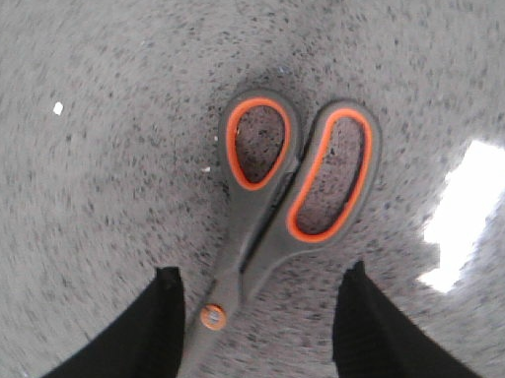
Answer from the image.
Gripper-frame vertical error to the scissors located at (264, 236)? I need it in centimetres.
3.9 cm down.
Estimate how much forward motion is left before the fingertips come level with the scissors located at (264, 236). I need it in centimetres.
10.3 cm.
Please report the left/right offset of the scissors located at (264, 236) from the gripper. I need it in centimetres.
0.3 cm to the right.
